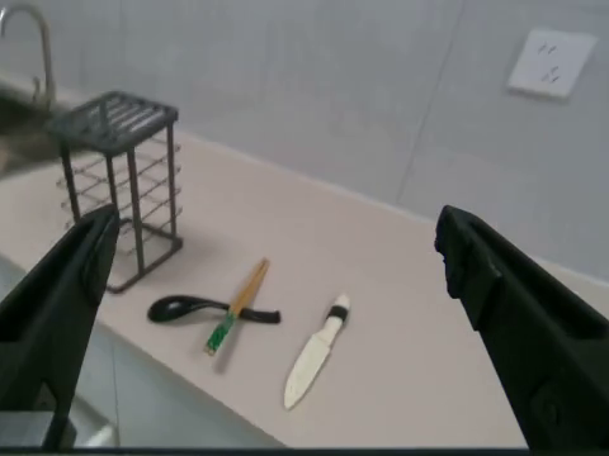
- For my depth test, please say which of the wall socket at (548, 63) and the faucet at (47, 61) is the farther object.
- The faucet is further away.
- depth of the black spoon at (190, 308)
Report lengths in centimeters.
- It's roughly 50.3 cm from the lens.
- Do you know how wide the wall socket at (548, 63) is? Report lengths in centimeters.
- Approximately 9.6 cm.
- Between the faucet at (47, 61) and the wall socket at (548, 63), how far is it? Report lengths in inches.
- Somewhere around 43.3 in.
